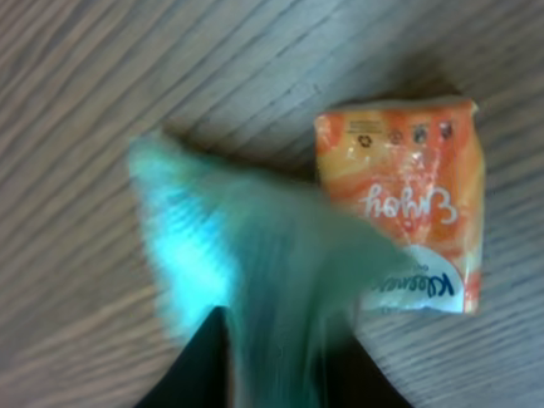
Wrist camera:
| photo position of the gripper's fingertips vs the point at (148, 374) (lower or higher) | higher |
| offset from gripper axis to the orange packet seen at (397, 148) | right by 3.5 cm; up by 2.6 cm |
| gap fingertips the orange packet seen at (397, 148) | 6.7 cm |
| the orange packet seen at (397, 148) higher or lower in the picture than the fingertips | higher |
